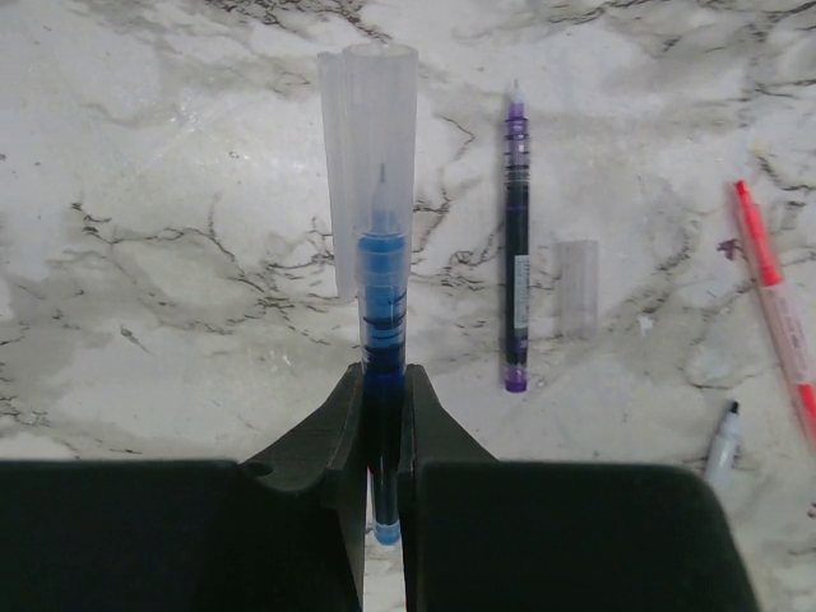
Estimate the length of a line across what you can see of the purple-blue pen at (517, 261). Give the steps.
Actual size ≈ 12.4 cm
Endpoints: (517, 80), (517, 392)
Apparent size = 392 - 80 = 312 px
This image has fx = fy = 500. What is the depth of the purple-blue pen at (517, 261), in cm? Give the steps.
Depth = focal length * actual size / apparent size = 500 * 12.4 / 312 = 19.9 cm
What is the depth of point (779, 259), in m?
0.208
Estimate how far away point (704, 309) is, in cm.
21.4
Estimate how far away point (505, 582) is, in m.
0.029
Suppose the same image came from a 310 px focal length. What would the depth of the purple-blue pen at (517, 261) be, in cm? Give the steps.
Depth = focal length * actual size / apparent size = 310 * 12.4 / 312 = 12.3 cm
